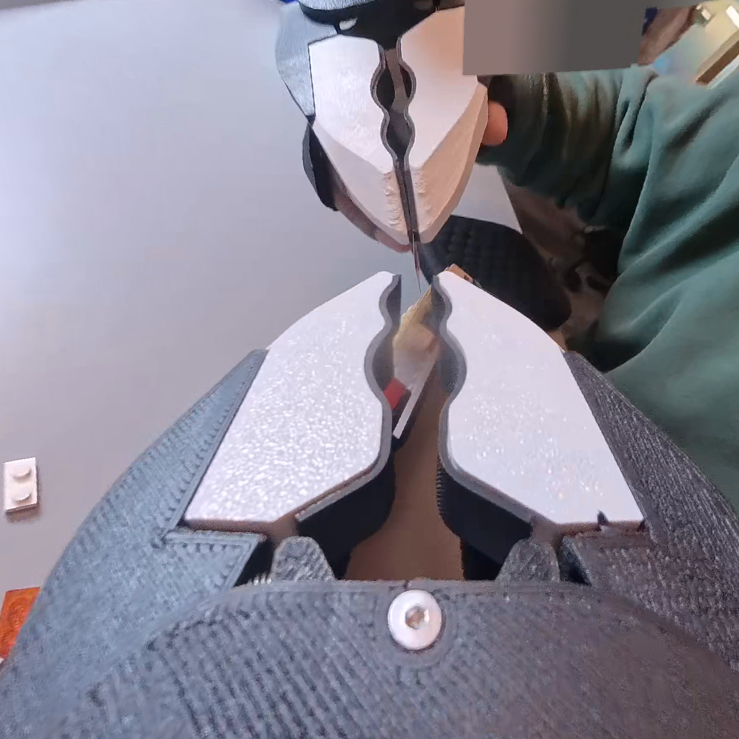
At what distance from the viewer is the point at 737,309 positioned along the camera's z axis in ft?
0.833

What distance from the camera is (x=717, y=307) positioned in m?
0.262

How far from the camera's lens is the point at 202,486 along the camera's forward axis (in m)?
0.074

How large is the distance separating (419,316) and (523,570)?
0.151 metres

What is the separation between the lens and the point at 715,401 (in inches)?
10.16

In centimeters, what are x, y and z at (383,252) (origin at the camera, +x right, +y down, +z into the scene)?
(1.4, -9.6, 35.3)

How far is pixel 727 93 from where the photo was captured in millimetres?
286

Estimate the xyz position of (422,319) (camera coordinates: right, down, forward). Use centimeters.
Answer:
(2.6, -2.4, 20.2)

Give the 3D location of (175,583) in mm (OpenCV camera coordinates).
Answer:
(-23, 25, 64)

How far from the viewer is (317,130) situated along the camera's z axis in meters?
0.148

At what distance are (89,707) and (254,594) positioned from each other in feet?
0.053

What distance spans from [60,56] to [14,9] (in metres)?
0.044

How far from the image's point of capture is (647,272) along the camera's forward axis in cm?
32.3

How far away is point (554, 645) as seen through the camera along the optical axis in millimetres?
51

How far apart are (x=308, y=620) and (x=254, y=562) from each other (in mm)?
14

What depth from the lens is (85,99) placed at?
28.0 centimetres
